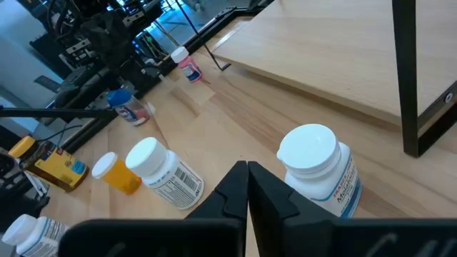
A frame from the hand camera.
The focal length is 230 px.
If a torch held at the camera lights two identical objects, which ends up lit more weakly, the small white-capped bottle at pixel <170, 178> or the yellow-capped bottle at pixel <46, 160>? the yellow-capped bottle
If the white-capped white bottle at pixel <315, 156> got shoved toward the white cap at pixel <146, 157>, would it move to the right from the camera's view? no
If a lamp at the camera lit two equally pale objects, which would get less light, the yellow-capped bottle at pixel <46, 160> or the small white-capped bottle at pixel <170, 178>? the yellow-capped bottle
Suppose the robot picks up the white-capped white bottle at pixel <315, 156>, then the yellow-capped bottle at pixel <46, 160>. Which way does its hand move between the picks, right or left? left
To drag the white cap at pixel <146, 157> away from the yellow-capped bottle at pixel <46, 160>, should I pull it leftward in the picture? no
